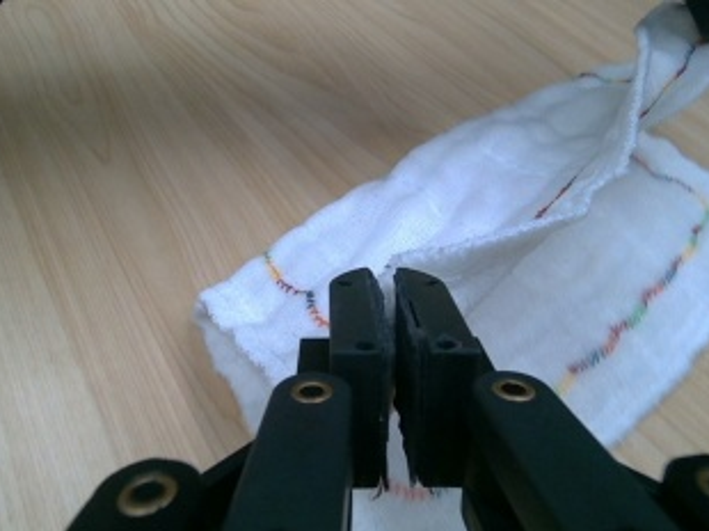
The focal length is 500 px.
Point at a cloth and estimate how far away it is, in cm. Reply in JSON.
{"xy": [593, 246], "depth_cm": 23.5}
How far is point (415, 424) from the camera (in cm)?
7.9
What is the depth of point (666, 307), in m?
0.220
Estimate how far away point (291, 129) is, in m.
0.264
